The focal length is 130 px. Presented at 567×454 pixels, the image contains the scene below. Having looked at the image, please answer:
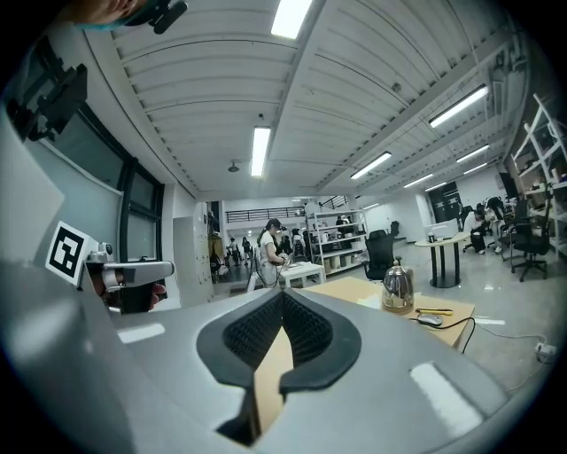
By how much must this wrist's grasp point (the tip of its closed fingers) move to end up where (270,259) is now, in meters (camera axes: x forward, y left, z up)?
(1.686, 0.182, -0.505)

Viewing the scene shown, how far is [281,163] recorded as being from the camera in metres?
2.78

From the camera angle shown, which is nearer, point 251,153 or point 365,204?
point 251,153

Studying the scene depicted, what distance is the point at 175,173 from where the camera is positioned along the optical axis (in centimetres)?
204.3

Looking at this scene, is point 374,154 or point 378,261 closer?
point 378,261

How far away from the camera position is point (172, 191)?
2.09m

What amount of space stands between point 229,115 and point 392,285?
2.25m

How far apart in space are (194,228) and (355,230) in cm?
451.7

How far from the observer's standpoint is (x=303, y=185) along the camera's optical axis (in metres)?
4.08

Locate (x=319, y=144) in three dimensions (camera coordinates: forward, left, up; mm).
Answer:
(2278, -660, 1411)

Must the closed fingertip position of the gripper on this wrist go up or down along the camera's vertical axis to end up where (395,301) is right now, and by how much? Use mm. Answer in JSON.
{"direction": "down", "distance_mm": 304}

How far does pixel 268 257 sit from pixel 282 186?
104.36 inches

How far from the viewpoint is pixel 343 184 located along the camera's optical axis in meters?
4.25

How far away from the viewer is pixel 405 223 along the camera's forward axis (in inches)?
143.72

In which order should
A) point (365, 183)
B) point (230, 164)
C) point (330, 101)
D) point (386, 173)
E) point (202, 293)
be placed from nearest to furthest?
1. point (330, 101)
2. point (202, 293)
3. point (230, 164)
4. point (386, 173)
5. point (365, 183)

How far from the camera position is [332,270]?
337.4 centimetres

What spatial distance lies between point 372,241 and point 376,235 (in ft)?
0.50

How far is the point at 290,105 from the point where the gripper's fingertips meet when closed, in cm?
178.9

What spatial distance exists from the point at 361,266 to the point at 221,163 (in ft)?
15.30

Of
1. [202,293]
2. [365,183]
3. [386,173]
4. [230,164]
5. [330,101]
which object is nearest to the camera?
[330,101]

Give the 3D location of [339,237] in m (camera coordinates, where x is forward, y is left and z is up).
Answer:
(3.768, -1.646, -0.539)

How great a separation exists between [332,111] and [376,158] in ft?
4.61

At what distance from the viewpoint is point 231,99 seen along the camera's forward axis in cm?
120.5

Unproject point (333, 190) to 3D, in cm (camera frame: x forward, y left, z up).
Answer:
(435.9, -168.6, 98.9)

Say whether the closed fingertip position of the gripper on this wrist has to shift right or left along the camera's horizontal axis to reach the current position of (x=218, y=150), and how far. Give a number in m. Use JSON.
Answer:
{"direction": "left", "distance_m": 1.123}

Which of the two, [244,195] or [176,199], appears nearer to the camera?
[176,199]

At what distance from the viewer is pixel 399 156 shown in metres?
2.67
